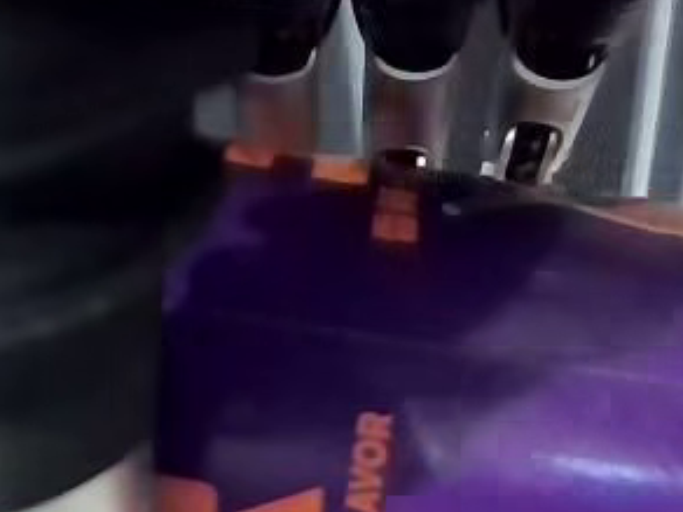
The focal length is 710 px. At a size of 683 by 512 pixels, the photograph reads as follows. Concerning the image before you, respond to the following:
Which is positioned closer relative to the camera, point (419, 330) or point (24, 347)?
point (24, 347)

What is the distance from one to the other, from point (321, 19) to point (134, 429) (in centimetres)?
7.9

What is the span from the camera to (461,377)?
0.272 ft

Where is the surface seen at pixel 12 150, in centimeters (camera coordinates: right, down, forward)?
(-2.1, -0.7, 4.6)

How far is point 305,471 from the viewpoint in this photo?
0.080 meters

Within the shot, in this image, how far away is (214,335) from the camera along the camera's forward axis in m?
0.083

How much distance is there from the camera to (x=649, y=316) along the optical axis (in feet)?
0.290

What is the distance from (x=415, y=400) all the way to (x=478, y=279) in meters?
0.018

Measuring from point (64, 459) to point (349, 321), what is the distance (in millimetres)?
37

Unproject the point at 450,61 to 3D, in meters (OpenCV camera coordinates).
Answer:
(0.018, -0.031, 0.123)

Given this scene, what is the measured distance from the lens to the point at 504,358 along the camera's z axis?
0.084 metres

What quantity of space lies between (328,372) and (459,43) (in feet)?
0.212

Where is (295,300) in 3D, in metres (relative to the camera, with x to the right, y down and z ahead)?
(-0.005, 0.005, 0.085)

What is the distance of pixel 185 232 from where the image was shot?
60mm

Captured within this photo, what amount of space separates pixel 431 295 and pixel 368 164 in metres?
0.028

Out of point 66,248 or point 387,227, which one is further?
point 387,227

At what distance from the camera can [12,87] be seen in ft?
0.145

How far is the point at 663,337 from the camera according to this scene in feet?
0.285

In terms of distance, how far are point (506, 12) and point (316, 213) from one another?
0.046 meters

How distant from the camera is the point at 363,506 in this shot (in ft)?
0.263

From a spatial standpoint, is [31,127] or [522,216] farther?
[522,216]
